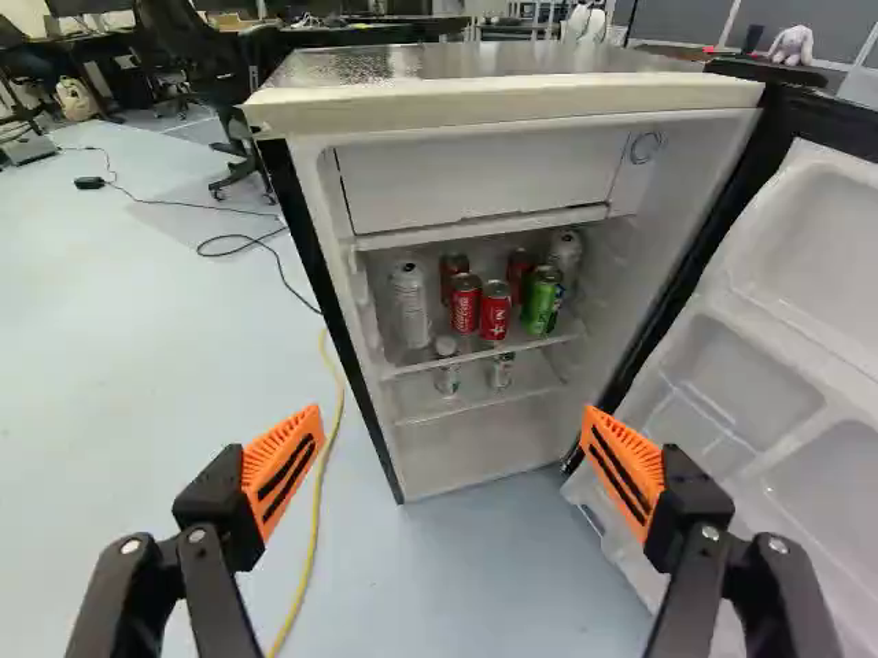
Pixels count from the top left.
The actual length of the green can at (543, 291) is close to 12.9 centimeters.
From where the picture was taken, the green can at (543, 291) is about 54.7 centimeters away.
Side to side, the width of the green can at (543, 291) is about 6.0 centimeters.
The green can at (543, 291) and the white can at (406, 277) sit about 22.8 centimeters from each other.
